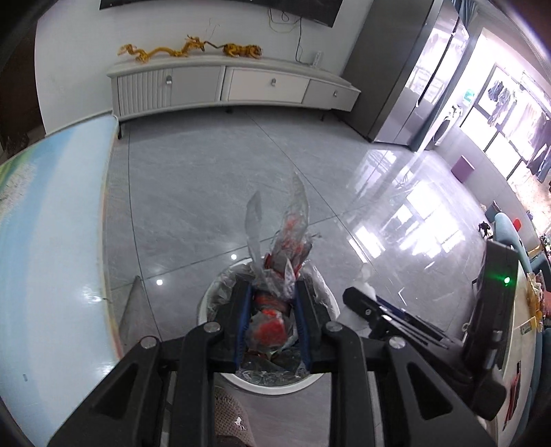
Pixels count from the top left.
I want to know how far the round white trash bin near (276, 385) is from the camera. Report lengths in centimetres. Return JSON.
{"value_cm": 26.8}
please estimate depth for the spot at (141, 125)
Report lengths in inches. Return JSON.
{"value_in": 38.5}
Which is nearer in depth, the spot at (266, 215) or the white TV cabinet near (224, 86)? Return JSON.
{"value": "spot at (266, 215)"}
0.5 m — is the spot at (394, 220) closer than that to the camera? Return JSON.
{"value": false}
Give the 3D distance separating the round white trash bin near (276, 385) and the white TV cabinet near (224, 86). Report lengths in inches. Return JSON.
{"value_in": 52.1}
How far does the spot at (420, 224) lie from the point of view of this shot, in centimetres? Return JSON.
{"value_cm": 112.3}
